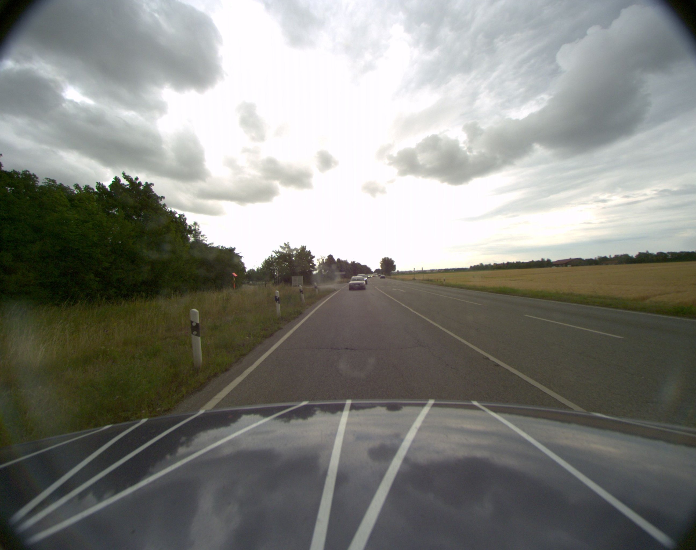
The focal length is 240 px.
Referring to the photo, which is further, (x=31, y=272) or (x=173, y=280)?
(x=173, y=280)

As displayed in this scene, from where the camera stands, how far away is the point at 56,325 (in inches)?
292

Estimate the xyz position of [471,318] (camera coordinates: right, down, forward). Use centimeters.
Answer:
(439, 145, 882)

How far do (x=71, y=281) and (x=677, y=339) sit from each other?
72.8 feet

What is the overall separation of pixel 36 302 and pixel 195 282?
9.98m

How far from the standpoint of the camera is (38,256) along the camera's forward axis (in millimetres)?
10585

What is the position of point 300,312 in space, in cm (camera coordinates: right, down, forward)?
(-218, 155, 1095)

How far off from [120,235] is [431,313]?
16578mm

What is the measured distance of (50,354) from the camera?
4.75 metres

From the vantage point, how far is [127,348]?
19.2ft

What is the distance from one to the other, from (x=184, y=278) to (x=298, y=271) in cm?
3808

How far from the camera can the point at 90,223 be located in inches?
517

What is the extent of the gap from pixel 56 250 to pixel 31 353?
29.1ft

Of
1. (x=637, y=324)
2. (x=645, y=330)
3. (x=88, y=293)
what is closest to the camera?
(x=645, y=330)

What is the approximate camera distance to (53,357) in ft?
15.4

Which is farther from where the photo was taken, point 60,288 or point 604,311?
point 60,288

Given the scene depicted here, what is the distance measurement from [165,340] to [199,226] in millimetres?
59185

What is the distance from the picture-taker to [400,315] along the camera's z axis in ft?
31.6

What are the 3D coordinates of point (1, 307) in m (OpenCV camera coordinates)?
(-13.57, 1.15, 9.54)

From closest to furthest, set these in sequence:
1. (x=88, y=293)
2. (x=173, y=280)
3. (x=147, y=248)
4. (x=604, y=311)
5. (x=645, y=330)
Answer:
1. (x=645, y=330)
2. (x=604, y=311)
3. (x=88, y=293)
4. (x=147, y=248)
5. (x=173, y=280)

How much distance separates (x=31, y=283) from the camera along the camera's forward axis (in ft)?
33.2

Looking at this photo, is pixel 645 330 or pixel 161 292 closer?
pixel 645 330

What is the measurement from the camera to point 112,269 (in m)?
13.0
